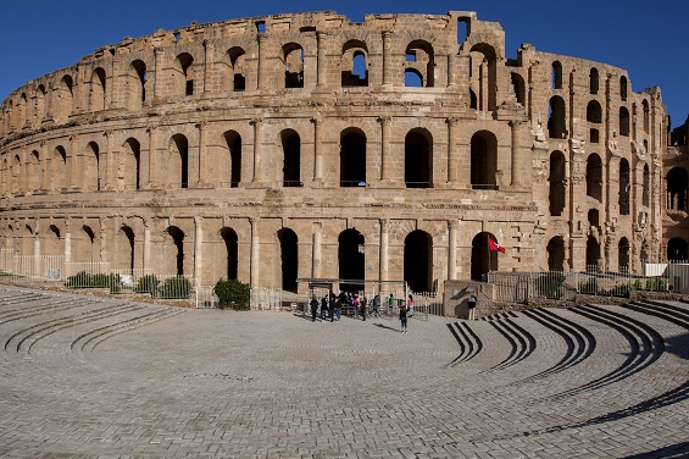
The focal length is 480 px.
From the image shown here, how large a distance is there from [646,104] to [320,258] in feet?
94.1

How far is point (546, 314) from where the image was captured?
720 inches

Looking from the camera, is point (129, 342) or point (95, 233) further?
point (95, 233)

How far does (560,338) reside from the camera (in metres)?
15.0

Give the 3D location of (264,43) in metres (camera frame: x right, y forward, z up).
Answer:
(-4.45, 26.66, 10.31)

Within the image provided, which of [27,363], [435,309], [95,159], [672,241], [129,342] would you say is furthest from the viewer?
[672,241]

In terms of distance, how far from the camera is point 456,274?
2494 cm

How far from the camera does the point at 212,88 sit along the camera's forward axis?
27.6 metres

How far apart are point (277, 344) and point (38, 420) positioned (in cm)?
893

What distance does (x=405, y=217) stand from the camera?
2499cm

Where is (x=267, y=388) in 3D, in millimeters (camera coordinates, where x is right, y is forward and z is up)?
(-1731, 10958, -3594)

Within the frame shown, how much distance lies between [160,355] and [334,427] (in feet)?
27.4

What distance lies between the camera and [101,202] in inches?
1187

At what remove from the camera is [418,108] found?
25.3m

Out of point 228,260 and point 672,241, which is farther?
point 672,241

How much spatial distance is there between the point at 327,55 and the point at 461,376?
19.8 metres

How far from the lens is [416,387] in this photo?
417 inches

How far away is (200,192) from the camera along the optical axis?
89.4 feet

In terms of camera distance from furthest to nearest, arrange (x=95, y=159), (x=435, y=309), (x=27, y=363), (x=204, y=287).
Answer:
(x=95, y=159)
(x=204, y=287)
(x=435, y=309)
(x=27, y=363)

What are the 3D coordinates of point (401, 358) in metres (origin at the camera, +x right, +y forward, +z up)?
(1.71, 14.30, -3.82)

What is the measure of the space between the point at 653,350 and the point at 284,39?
22.8 metres

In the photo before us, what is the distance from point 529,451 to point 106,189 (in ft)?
98.8

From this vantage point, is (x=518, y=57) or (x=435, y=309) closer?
(x=435, y=309)
